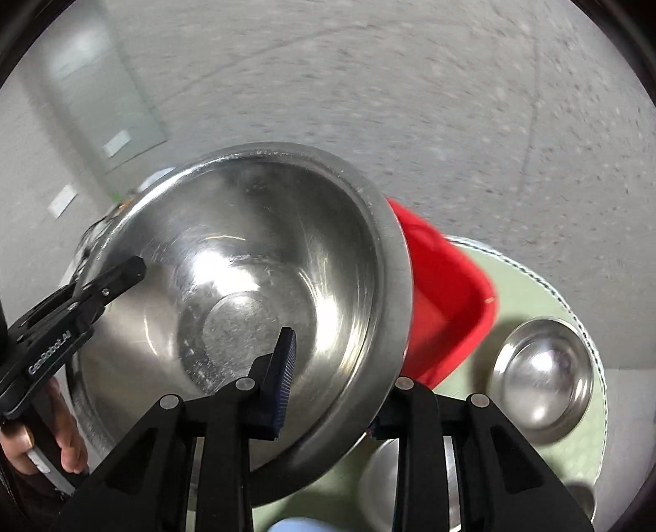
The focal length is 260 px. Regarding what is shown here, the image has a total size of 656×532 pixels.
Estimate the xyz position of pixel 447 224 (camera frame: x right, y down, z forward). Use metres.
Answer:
(0.250, -0.088, 0.488)

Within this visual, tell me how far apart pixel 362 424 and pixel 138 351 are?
0.161 m

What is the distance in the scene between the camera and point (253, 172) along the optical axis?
146 millimetres

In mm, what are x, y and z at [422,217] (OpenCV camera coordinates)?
(197, -101, 503)

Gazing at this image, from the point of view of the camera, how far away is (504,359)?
20.0 cm

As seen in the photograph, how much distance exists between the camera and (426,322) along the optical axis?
0.852 feet

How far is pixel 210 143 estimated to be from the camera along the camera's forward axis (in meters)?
0.530

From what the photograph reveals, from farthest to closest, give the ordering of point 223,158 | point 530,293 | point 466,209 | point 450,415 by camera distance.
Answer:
point 466,209 → point 530,293 → point 223,158 → point 450,415

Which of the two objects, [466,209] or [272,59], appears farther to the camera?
[466,209]

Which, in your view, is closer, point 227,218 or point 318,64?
point 227,218

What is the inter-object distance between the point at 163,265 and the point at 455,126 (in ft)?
1.376

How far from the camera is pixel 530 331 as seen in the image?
7.08 inches

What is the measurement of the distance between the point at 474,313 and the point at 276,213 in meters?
0.184

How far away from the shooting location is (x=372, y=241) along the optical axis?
10.2 cm

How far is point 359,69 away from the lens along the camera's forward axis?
30.3 centimetres

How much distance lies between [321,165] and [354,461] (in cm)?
25.1

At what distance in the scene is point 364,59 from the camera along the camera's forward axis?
0.285 metres

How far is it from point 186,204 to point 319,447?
170mm

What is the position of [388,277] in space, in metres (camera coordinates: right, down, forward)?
(0.022, 0.004, 0.090)

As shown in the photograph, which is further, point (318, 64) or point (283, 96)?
point (283, 96)

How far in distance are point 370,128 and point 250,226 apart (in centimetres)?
32.3

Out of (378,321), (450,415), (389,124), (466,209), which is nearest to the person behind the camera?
(450,415)

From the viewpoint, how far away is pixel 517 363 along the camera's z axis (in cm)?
20.2
